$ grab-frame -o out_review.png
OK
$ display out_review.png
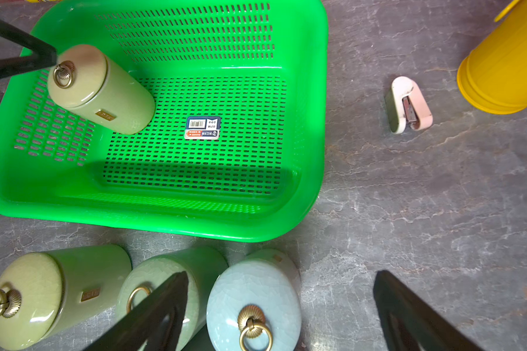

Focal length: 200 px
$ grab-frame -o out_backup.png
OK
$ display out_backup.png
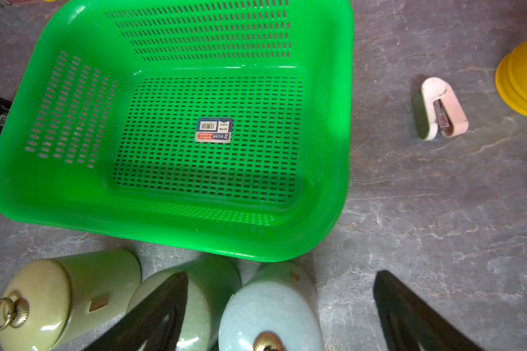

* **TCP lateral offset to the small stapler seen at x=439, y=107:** Right: 7.3 inches
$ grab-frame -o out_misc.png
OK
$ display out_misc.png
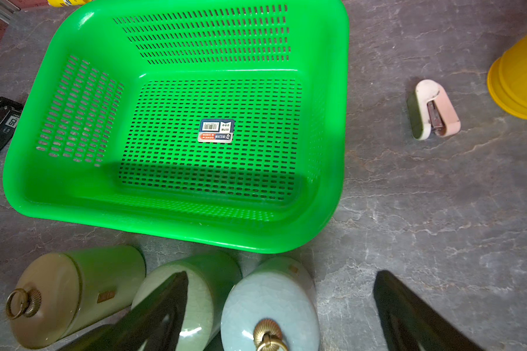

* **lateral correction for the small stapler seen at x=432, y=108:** Right: 7.3 inches
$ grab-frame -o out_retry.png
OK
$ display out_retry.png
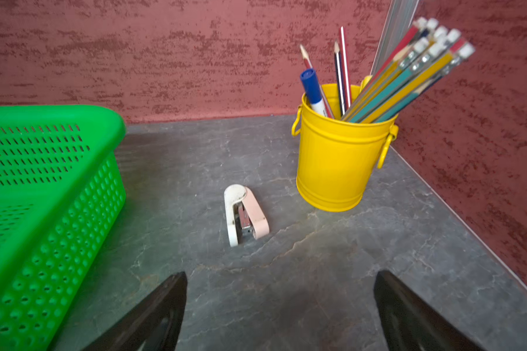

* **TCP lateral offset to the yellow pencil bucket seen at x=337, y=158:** Right: 2.3 inches
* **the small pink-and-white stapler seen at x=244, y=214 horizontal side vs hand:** Left
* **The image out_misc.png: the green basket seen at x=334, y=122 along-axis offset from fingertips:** 4.4 inches
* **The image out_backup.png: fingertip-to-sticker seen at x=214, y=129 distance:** 9.4 inches
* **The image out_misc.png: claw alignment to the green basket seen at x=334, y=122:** Right: 1.9 inches, then up: 1.9 inches
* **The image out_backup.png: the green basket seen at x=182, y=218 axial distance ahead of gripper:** 3.6 inches
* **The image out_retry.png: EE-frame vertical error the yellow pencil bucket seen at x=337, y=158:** Up: 0.5 inches
